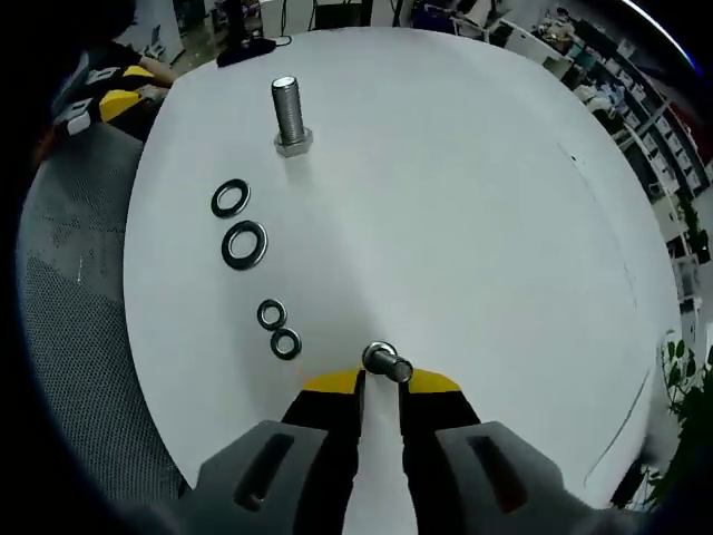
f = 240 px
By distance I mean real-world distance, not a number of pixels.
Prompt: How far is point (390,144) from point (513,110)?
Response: About 23.7 centimetres.

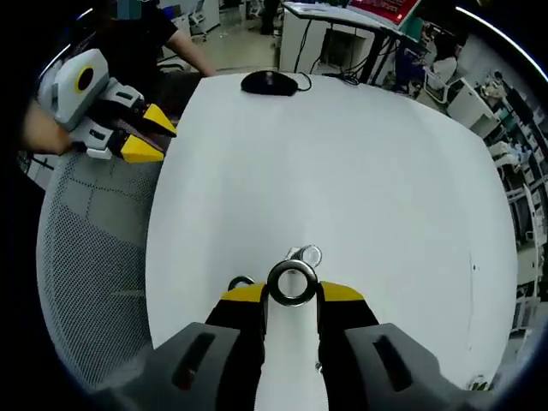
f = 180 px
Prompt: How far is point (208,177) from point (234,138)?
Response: About 7.6 centimetres.

